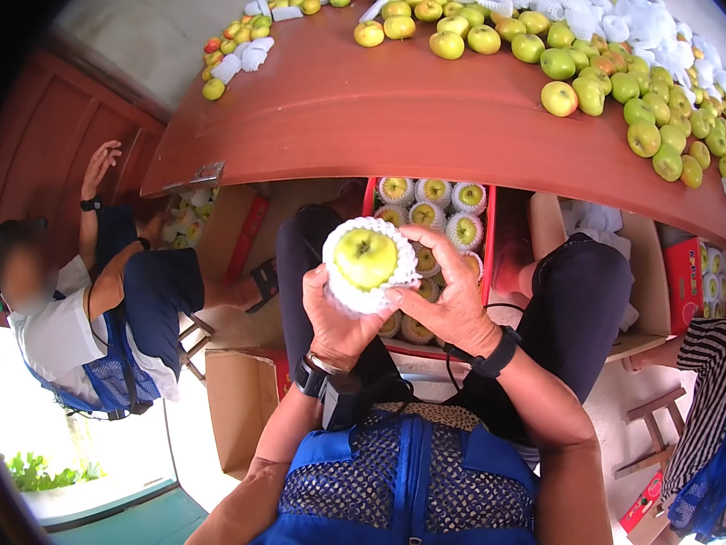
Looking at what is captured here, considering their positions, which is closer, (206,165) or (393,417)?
(393,417)

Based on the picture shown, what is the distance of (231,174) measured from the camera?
508 millimetres

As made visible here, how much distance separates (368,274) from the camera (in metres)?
0.253

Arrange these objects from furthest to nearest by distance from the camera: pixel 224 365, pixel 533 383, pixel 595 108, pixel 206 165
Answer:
pixel 224 365
pixel 206 165
pixel 595 108
pixel 533 383

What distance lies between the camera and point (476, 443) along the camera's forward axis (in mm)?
218

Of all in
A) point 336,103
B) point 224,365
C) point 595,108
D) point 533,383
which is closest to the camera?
point 533,383

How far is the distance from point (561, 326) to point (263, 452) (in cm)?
40.4

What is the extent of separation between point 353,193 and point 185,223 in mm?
530

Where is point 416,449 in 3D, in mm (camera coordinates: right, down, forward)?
(43, 155, 205)

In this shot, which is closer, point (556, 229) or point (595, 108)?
point (595, 108)

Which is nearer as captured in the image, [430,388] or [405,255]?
[405,255]

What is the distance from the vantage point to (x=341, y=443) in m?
0.233

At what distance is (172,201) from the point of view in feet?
2.638

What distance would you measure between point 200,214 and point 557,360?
0.952 meters

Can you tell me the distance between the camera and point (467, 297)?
246 millimetres

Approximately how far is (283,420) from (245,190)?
28.06 inches

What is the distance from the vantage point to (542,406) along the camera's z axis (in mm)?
226

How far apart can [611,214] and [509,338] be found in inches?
22.78

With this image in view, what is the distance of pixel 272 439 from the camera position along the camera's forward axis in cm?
29.0

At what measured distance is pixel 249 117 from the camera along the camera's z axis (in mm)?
516

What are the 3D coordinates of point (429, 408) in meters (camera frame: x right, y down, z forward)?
(0.086, 0.181, 0.333)

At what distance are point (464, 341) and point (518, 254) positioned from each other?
0.480m

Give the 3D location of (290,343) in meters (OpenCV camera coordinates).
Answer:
(-0.116, 0.111, 0.424)
